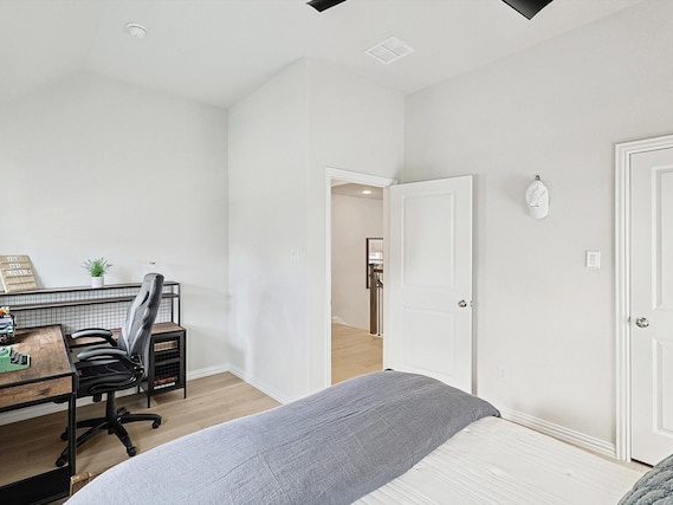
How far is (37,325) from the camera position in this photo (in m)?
2.99

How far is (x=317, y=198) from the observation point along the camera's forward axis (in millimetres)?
3153

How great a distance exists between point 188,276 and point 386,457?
3.14 metres

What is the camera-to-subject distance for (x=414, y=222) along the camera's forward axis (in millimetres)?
3478

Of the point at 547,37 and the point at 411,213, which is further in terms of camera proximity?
the point at 411,213

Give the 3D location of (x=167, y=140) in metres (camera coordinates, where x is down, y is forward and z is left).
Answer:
(-1.12, 3.73, 1.69)

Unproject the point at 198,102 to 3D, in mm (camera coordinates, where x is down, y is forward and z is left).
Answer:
(-1570, 3923, 1449)

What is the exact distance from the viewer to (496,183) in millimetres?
3107

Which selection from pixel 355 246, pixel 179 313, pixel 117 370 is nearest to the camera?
pixel 117 370

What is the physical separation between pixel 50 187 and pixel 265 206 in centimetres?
179

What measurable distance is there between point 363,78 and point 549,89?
1.50 m

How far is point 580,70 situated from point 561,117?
1.04 ft

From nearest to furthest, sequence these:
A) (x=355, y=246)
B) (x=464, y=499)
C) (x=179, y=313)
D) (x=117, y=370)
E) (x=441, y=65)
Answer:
(x=464, y=499) → (x=117, y=370) → (x=441, y=65) → (x=179, y=313) → (x=355, y=246)

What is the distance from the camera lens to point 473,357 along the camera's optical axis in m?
3.22

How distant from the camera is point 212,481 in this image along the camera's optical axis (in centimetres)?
105

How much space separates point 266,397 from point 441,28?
130 inches

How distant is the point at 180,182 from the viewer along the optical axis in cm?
381

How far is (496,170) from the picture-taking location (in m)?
3.11

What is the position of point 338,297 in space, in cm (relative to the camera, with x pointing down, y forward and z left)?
(87, 736, -4)

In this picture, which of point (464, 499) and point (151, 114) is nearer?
point (464, 499)

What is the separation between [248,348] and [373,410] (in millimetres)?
2601

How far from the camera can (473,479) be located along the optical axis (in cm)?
122

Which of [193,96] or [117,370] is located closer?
[117,370]
